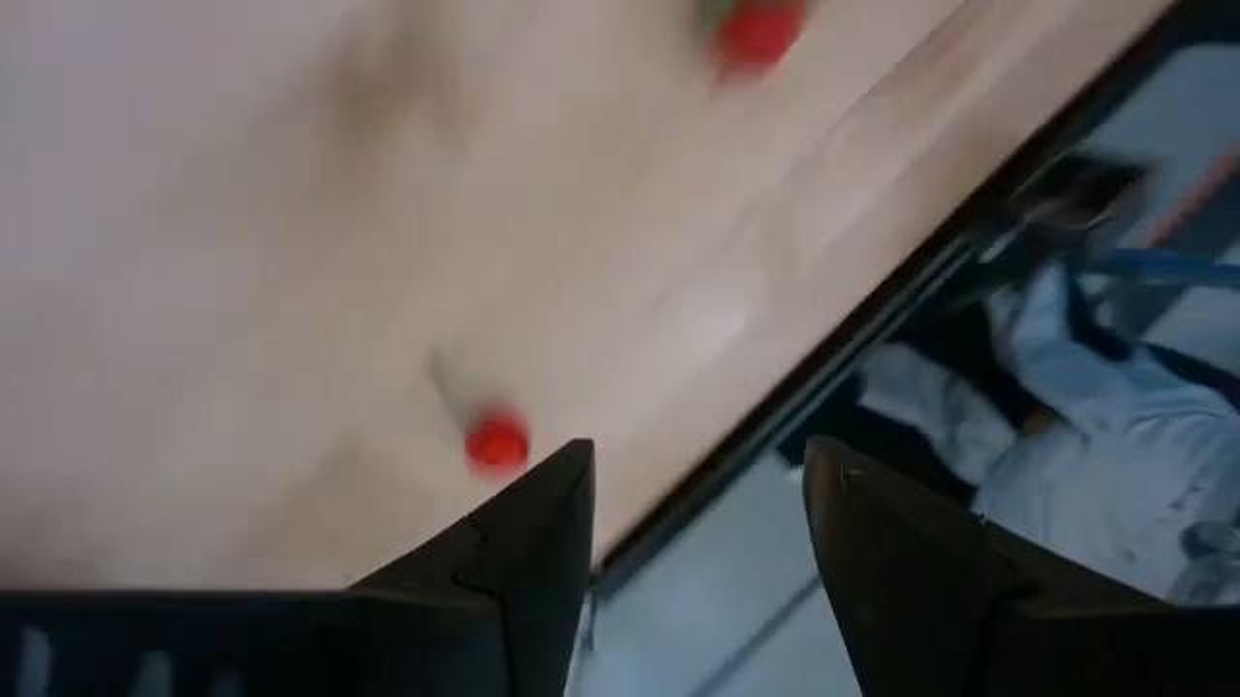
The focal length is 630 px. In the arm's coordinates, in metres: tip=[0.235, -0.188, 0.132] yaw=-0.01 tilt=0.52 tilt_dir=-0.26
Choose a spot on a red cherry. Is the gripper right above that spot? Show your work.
Red cherry: pixel (760, 30)
Where the gripper would land: (463, 254)
Offset right in the picture: about 0.103 m
Offset up in the picture: about 0.068 m
Picture right, in the arm's axes = (cos(yaw), sin(yaw)) = (cos(-0.01), sin(-0.01)) = (1.000, -0.010)
Picture up, in the arm's axes = (-sin(yaw), cos(yaw)) = (0.010, 1.000)
Move = offset right * picture right + offset up * picture up = 0.103 * (1.000, -0.010) + 0.068 * (0.010, 1.000) = (0.104, 0.067) m
Target = tip + move = (0.235, -0.188) + (0.104, 0.067) = (0.339, -0.121) m
Distance to move = sqrt(0.104^2 + 0.067^2) = 0.124 m
Lined up (within 0.02 m)? 0.124 >= 0.02, so no
